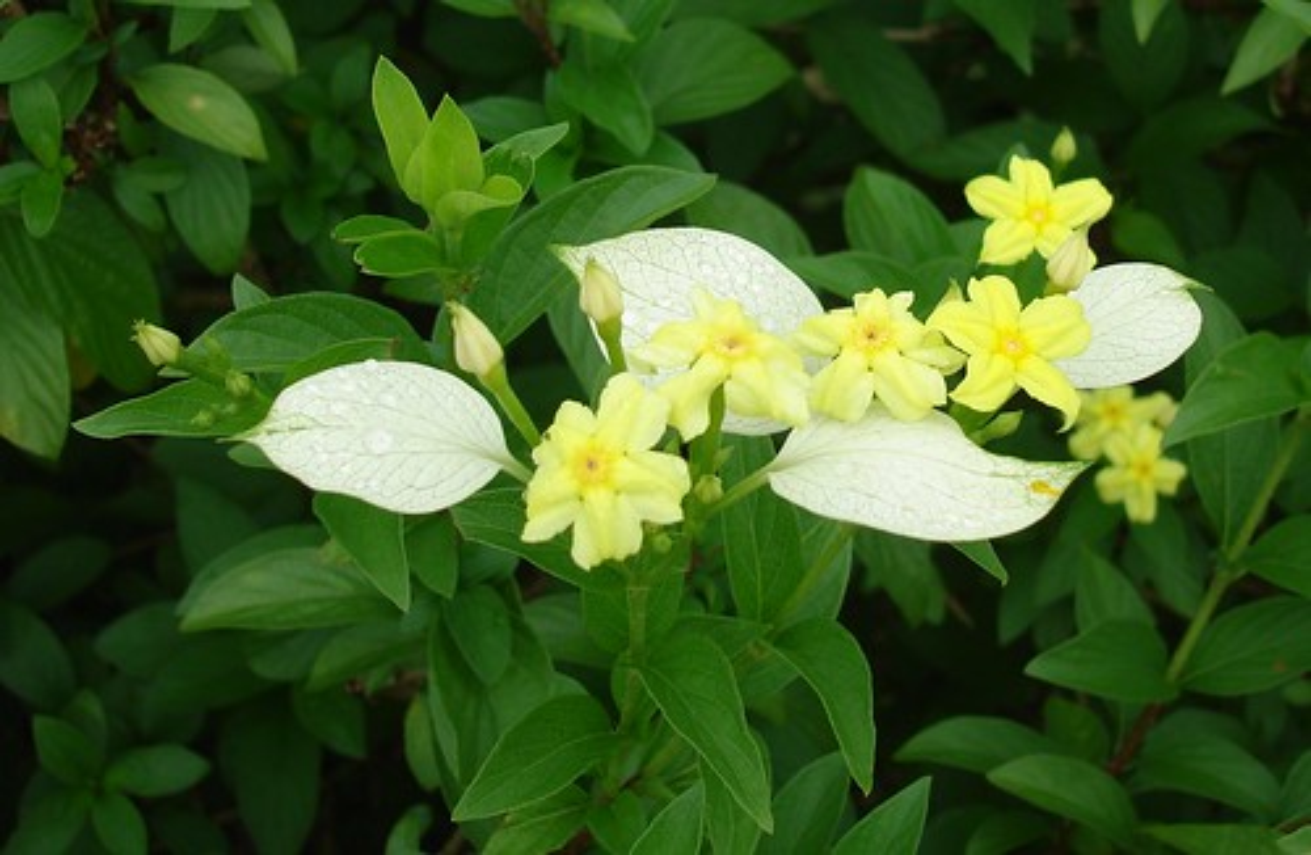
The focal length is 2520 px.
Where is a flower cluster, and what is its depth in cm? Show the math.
Location: (780, 378)
Edge pixels: (253, 441), (1196, 331)
Apparent size = √((1196 − 253)² + (441 − 331)²) = 949 px
Actual size ≈ 12.4 cm
Distance = focal length × actual size ÷ apparent size = 2520 × 12.4 ÷ 949 = 32.9 cm
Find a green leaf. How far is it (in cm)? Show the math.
Location: (570, 224)
Edge pixels: (470, 308), (698, 174)
Apparent size = √((698 − 470)² + (308 − 174)²) = 264 px
Actual size ≈ 3.9 cm
Distance = focal length × actual size ÷ apparent size = 2520 × 3.9 ÷ 264 = 37.2 cm
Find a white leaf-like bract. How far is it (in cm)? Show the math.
Location: (913, 478)
Edge pixels: (774, 460), (1060, 494)
Apparent size = √((1060 − 774)² + (494 − 460)²) = 288 px
Actual size ≈ 3.7 cm
Distance = focal length × actual size ÷ apparent size = 2520 × 3.7 ÷ 288 = 32.4 cm
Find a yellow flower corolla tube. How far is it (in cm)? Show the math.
Location: (606, 476)
Edge pixels: (570, 552), (646, 389)
Apparent size = √((646 − 570)² + (552 − 389)²) = 180 px
Actual size ≈ 2.2 cm
Distance = focal length × actual size ÷ apparent size = 2520 × 2.2 ÷ 180 = 30.8 cm
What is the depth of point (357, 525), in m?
0.36
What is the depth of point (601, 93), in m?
0.47
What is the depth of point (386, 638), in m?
0.44
